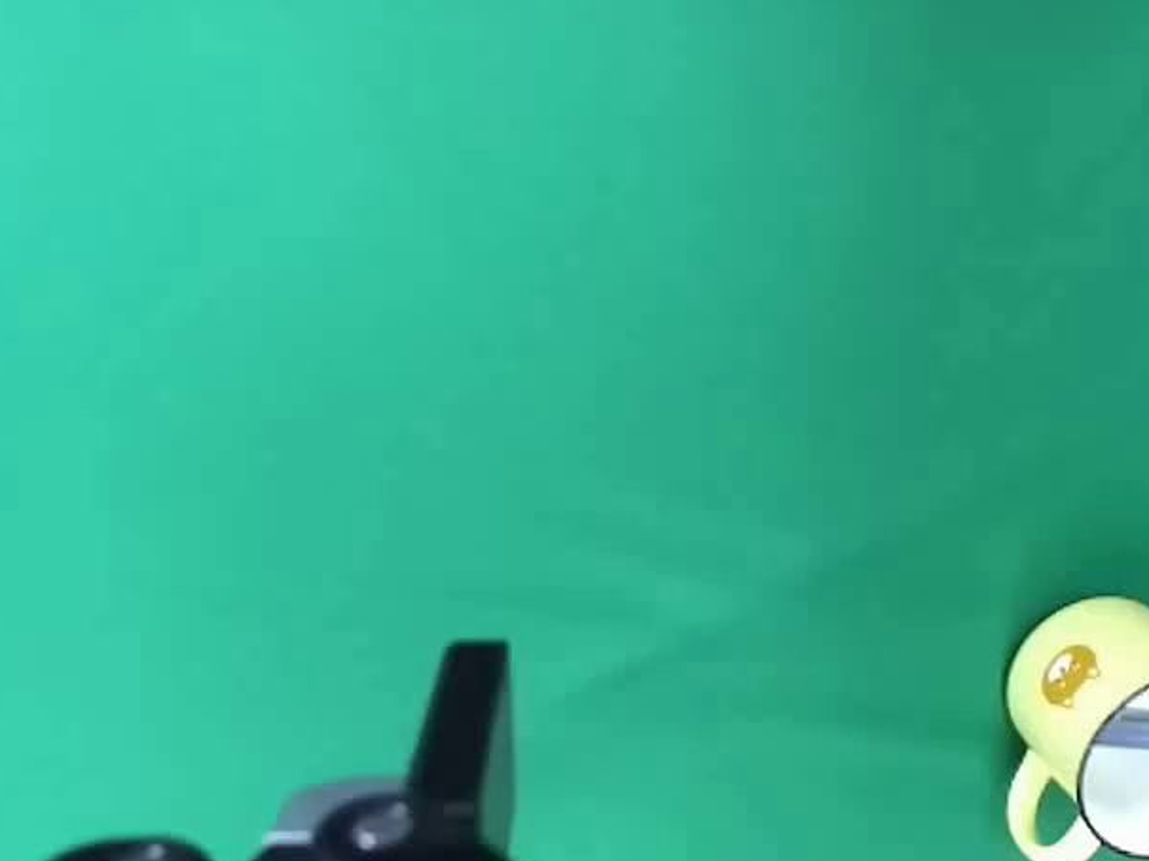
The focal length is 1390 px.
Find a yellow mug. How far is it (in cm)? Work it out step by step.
Location: (1134, 712)
Edge pixels: (1134, 602), (1134, 856)
Span in the image = 856 − 602 = 254 px
True span ≈ 11.5 cm
Depth = focal length × true span ÷ span in the image = 1390 × 11.5 ÷ 254 = 62.9 cm
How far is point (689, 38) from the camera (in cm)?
52.9
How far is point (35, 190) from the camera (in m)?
0.508
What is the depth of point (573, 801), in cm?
65.4
